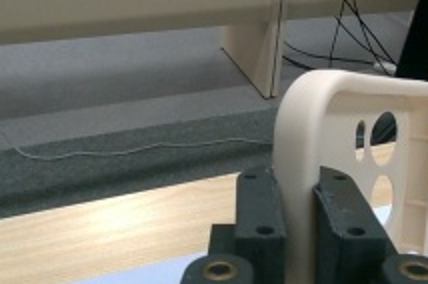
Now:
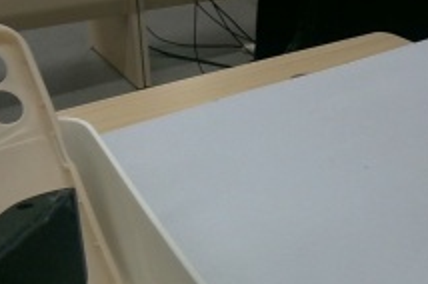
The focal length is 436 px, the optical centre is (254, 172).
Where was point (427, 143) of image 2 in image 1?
out of view
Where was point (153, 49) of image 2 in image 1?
[281, 56]
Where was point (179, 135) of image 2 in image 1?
hidden
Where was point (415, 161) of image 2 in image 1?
out of view
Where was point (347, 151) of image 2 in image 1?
out of view
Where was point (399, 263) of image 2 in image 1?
out of view
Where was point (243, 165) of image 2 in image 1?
out of view
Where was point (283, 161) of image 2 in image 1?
out of view
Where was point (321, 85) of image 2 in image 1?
out of view
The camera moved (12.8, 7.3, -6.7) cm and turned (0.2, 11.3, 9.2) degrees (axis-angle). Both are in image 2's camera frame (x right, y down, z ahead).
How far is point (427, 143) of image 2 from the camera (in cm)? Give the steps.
Same point in image 1: out of view, so can't triangulate
Depth ≈ 42.6 cm
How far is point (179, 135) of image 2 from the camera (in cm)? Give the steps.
Same point in image 1: hidden, so can't triangulate
Depth ≈ 40.4 cm
